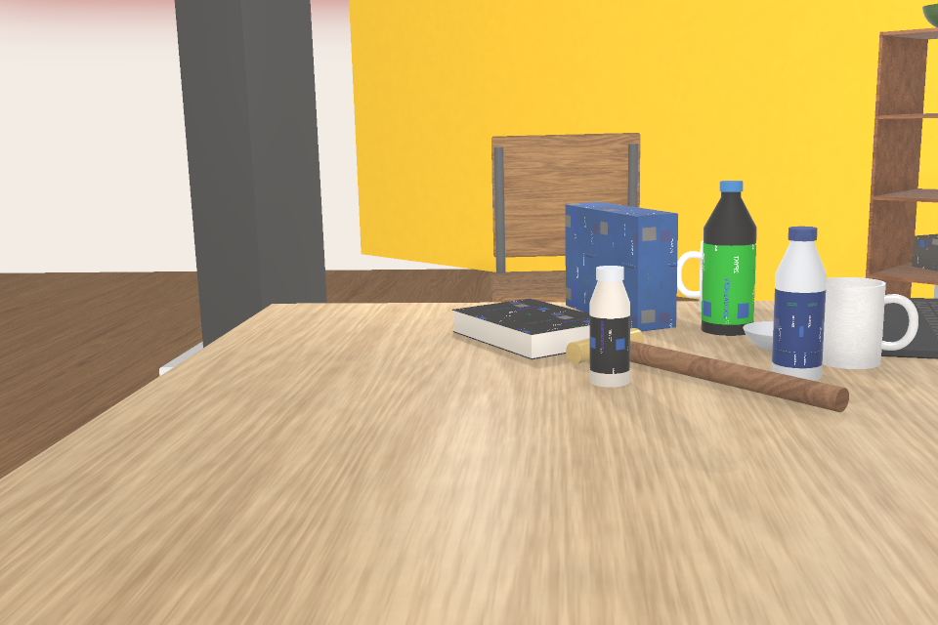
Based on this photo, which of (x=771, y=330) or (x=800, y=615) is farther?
(x=771, y=330)

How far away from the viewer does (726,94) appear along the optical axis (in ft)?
14.541

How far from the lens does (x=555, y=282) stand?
261.2 cm

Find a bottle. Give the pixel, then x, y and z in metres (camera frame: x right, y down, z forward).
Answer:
(799, 308), at (0.358, -0.005, 1.044)

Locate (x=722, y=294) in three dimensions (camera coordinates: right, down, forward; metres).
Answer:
(0.335, -0.024, 1.274)

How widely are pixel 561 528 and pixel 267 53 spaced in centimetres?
186.3

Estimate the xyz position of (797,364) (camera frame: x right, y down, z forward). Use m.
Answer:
(0.360, 0.057, 1.057)

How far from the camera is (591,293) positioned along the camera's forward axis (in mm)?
1428

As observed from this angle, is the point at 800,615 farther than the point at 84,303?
No

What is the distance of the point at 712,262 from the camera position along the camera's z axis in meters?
1.275

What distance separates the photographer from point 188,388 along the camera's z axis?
1.096m

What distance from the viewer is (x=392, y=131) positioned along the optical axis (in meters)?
6.141

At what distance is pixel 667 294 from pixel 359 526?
730mm

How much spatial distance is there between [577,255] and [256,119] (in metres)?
1.068

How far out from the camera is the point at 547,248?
2.783 meters

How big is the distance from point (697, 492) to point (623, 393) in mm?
280

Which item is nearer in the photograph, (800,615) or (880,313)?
(800,615)

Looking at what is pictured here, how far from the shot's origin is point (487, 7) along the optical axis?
17.708 ft
